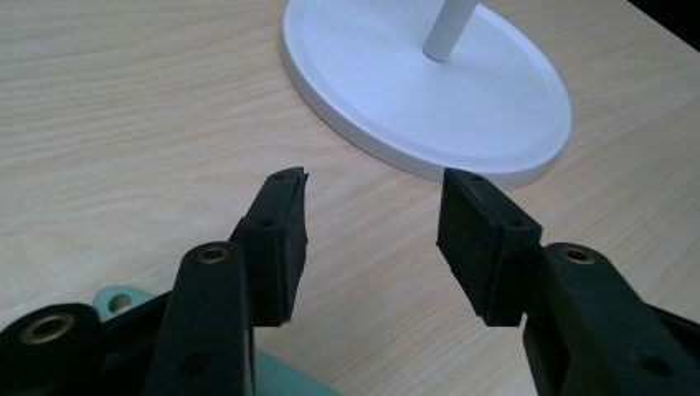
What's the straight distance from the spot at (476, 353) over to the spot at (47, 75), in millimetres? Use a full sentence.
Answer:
The distance from the spot at (476, 353) to the spot at (47, 75) is 237mm.
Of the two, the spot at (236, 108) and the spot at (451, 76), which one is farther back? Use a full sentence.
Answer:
Out of the spot at (236, 108) and the spot at (451, 76), the one further from the camera is the spot at (451, 76).
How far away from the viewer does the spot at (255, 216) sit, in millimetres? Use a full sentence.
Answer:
The camera sees the spot at (255, 216) at a depth of 81mm.
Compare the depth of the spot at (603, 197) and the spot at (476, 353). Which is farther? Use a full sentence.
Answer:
Ranking the spot at (603, 197) and the spot at (476, 353) by depth, the farther comes out as the spot at (603, 197).
